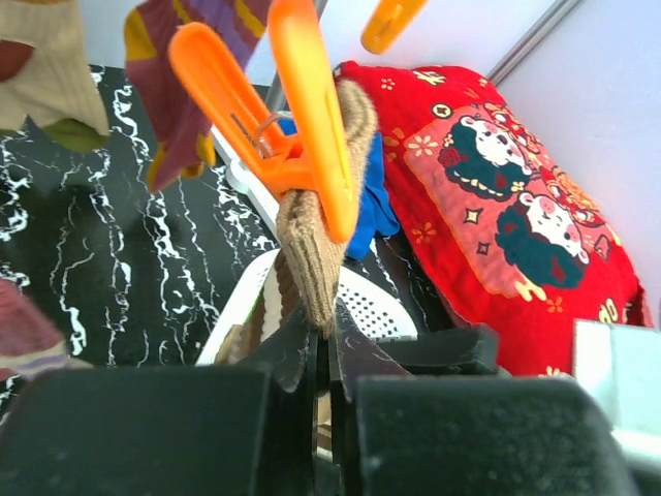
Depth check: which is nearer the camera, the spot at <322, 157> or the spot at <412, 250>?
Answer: The spot at <322, 157> is in front.
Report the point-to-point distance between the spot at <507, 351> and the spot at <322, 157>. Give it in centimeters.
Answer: Approximately 59.2 centimetres.
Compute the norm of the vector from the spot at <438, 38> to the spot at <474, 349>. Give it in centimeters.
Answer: Around 77.3 centimetres.
